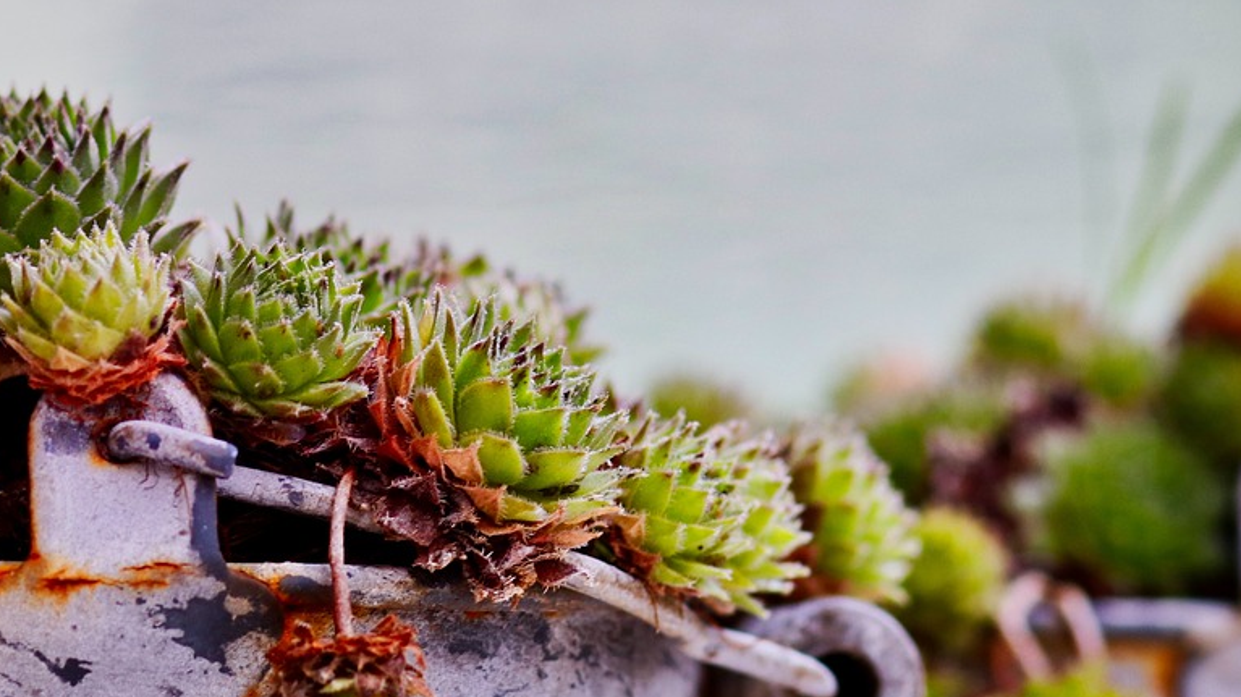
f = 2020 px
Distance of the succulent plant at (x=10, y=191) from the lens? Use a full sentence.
The camera depth at the succulent plant at (x=10, y=191) is 27.3 cm.
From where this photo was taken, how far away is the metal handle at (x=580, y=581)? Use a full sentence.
From the lens, the metal handle at (x=580, y=581) is about 26.3 cm away.
